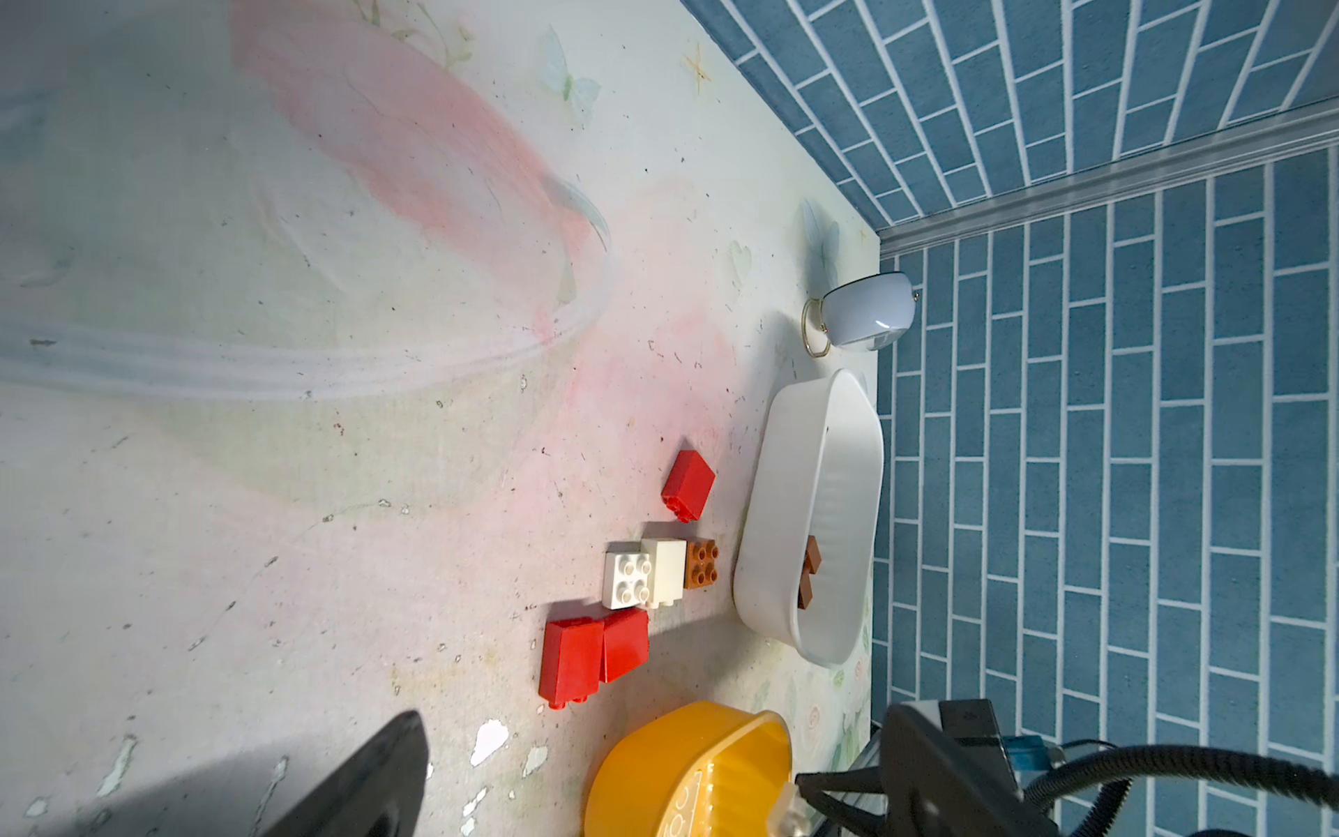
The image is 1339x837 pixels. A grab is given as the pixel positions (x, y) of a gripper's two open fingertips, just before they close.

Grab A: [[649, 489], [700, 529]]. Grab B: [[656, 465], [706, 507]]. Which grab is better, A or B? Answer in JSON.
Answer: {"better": "B", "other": "blocked"}

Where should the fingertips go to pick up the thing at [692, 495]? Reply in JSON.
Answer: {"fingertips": [[653, 462], [707, 509]]}

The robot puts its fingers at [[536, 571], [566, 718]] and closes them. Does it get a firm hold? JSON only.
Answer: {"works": false, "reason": "off_balance"}

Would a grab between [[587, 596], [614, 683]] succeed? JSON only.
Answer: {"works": true}

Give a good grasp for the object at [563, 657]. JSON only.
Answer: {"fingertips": [[643, 531], [656, 613]]}

